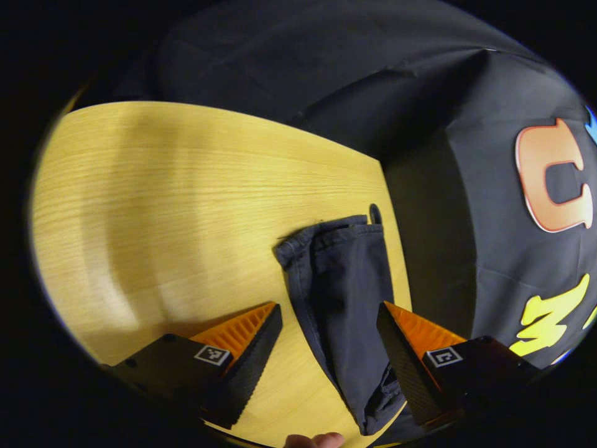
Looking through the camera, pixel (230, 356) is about 7cm away.
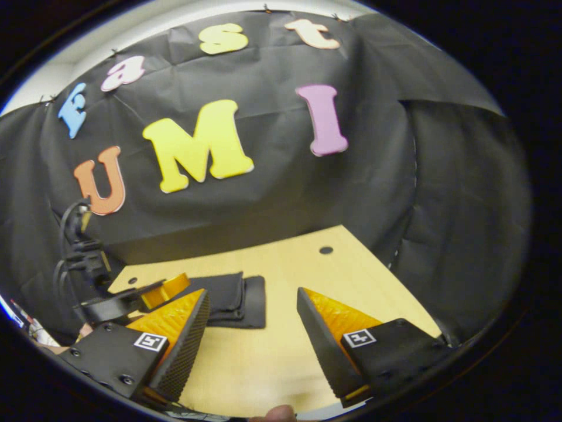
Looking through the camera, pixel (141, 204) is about 63cm away.
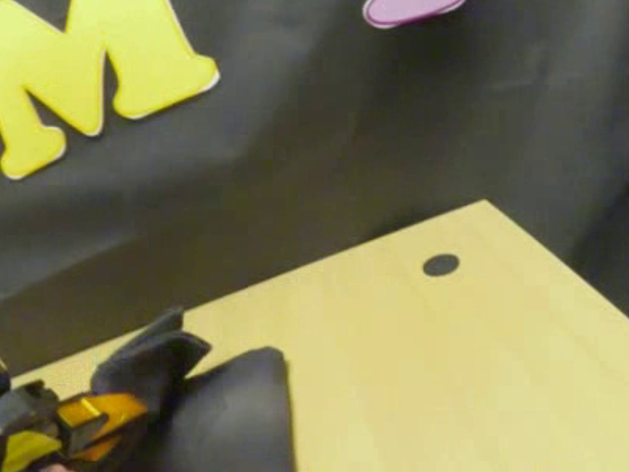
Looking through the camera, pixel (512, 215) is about 86cm away.
